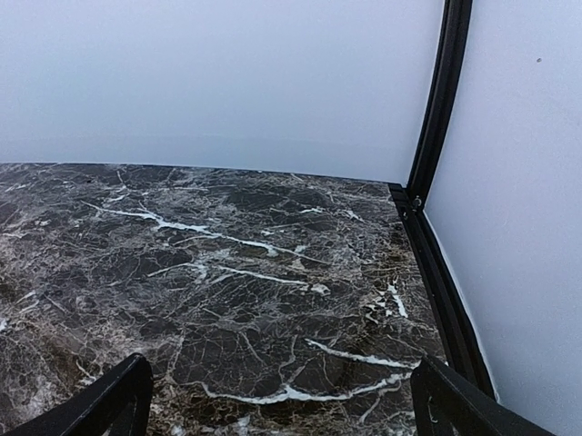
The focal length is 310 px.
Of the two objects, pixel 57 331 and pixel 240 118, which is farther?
pixel 240 118

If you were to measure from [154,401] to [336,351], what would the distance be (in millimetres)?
138

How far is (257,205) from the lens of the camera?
0.375 m

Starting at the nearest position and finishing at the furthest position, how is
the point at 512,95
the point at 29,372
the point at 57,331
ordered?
1. the point at 29,372
2. the point at 57,331
3. the point at 512,95

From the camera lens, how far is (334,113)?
431 mm

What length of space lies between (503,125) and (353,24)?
23.3 centimetres

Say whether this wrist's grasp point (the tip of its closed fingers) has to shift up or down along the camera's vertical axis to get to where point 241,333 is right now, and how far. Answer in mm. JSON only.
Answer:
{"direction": "down", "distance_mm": 37}

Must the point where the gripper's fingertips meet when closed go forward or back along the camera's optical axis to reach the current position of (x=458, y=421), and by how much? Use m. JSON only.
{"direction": "back", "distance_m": 0.031}

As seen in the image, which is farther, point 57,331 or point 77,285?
point 77,285

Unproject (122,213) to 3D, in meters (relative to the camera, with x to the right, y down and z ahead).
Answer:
(-0.196, -0.006, 0.348)

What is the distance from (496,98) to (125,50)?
1.665 ft

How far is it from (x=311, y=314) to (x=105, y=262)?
0.679ft

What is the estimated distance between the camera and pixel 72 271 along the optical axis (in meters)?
0.263

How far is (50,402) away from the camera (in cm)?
15.5

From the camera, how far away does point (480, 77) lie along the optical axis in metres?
0.307

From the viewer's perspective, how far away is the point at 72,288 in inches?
9.67

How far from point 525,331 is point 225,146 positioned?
448 mm

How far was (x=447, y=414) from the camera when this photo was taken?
0.069 m

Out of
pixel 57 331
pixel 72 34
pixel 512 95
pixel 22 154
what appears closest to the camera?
pixel 57 331

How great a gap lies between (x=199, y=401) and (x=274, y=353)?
0.215ft

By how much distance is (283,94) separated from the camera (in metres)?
0.420

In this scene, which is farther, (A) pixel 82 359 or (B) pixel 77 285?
(B) pixel 77 285

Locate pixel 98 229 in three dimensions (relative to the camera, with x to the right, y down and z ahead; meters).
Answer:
(-0.214, 0.012, 0.321)

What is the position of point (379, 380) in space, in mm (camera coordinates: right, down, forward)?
(71, 117, 199)

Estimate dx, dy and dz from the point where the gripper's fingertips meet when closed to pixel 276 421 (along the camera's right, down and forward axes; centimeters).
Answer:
(-0.4, 7.9, 7.9)

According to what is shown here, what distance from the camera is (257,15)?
35.8cm

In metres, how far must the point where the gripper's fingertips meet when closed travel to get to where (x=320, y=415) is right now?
0.117
